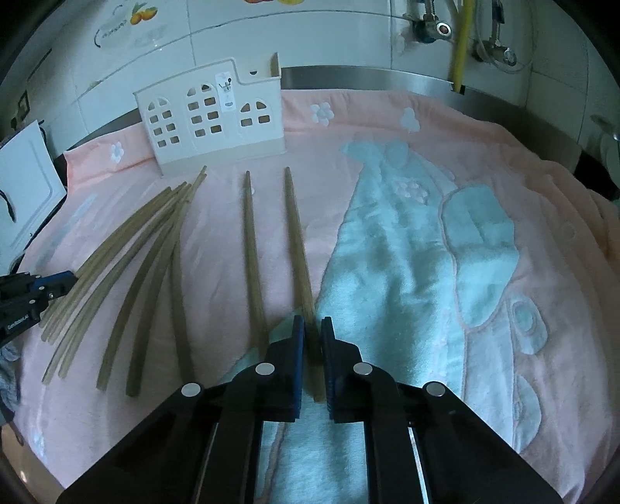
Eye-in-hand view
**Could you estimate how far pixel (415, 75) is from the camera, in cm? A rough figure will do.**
Close to 27 centimeters.

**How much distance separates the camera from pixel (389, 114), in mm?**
Maybe 312 millimeters.

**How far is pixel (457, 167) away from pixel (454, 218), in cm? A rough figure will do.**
The distance is about 13 centimeters.

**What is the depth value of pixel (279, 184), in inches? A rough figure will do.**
Pixel (279, 184) sits about 9 inches away.

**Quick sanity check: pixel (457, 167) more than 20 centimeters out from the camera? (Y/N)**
Y

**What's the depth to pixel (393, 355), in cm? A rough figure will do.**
11 centimeters, roughly.

